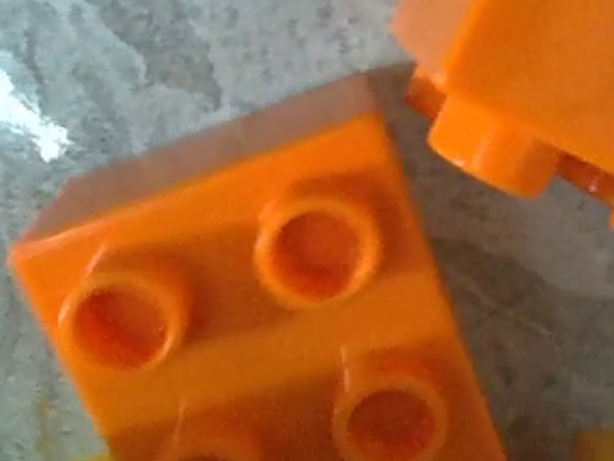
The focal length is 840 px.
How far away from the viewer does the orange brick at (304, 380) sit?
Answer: Roughly 71 mm.
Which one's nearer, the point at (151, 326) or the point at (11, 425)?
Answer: The point at (151, 326).
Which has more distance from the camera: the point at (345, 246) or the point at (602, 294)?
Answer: The point at (602, 294).
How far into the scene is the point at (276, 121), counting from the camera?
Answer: Roughly 74 mm.
